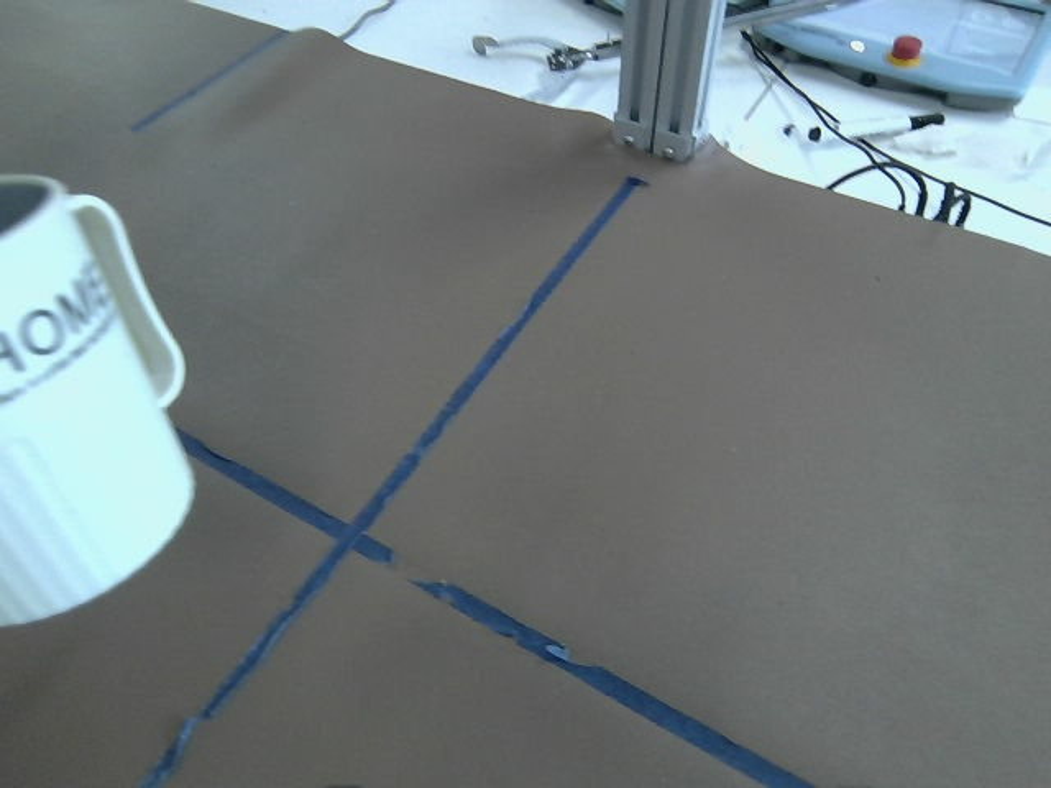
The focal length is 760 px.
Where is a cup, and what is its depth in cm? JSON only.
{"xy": [68, 458], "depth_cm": 20.8}
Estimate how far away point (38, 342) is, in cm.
19.3
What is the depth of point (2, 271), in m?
0.18
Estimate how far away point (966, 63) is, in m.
0.80
